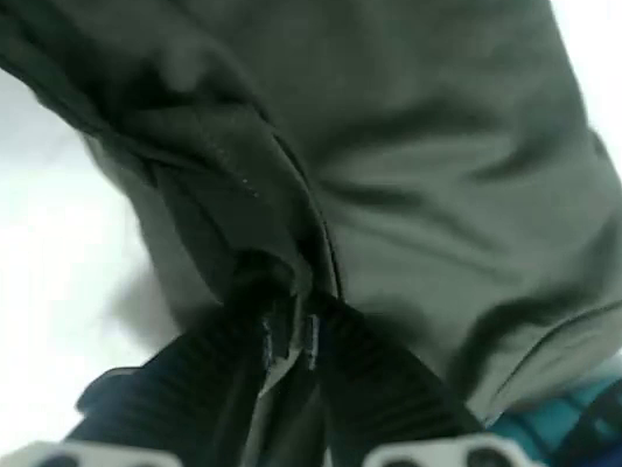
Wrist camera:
dist the surface at 510,270 to the surface at 412,458, in meters? Return JSON. -> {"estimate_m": 0.103}
Is the surface at 412,458 or is the surface at 389,283 the farther one from the camera? Return JSON. -> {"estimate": "surface at 389,283"}
For this image, determine the depth of the surface at 285,51. Report lengths in meters. Return JSON. -> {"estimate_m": 0.141}
